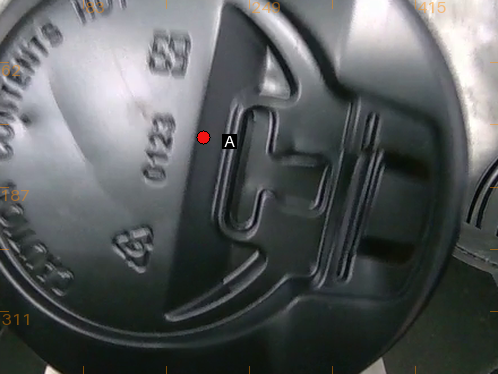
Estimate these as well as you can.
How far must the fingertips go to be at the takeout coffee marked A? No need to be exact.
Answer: Around 82 millimeters
